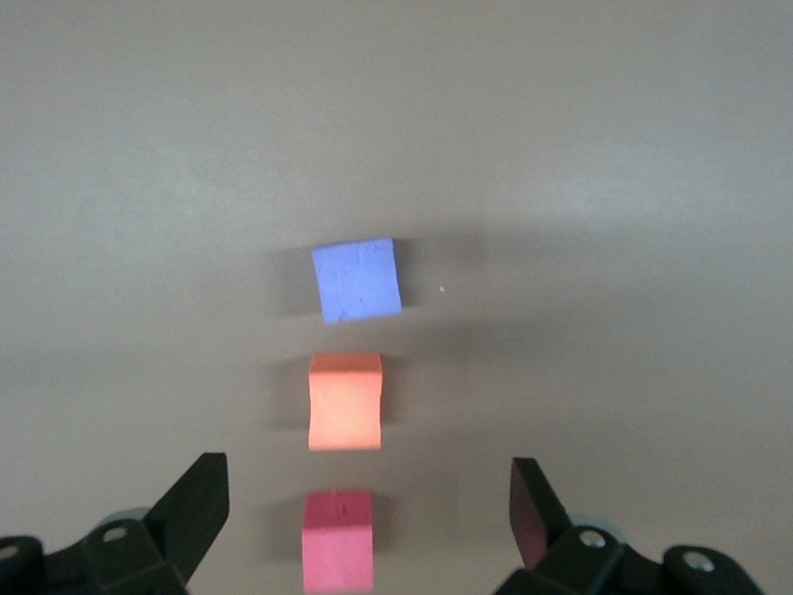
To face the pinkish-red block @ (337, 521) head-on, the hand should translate 4 cm to the left and 15 cm down.
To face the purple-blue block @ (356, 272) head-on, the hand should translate 2 cm to the left and 7 cm up.
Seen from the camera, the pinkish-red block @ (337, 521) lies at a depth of 42 cm.
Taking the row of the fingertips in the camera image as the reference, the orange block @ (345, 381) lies above it.
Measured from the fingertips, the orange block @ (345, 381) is 22 cm away.
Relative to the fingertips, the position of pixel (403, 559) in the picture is lower.
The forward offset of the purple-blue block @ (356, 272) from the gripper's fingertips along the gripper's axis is 21 cm.
